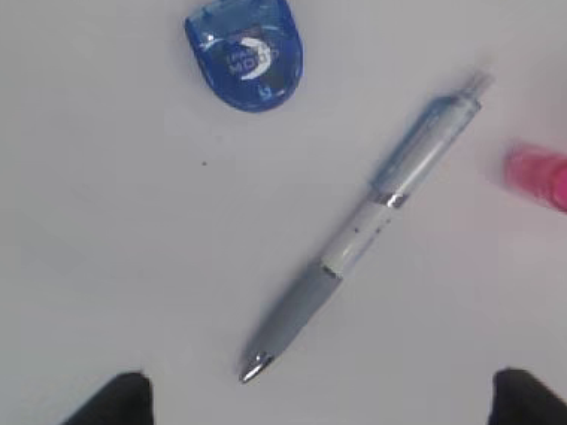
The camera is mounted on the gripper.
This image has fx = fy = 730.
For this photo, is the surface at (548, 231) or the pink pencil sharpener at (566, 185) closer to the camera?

The pink pencil sharpener at (566, 185).

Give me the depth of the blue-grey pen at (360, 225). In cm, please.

Around 27.6 centimetres.

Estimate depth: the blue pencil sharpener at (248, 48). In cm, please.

Around 24.9 centimetres.

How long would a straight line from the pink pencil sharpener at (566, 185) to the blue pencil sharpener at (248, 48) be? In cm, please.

Around 11.9 centimetres.

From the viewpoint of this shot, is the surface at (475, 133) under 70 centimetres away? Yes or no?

Yes.

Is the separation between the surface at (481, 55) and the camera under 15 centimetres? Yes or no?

No.

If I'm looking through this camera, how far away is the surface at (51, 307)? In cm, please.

Around 27.8 centimetres.

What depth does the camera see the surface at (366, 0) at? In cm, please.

Around 27.0 centimetres.

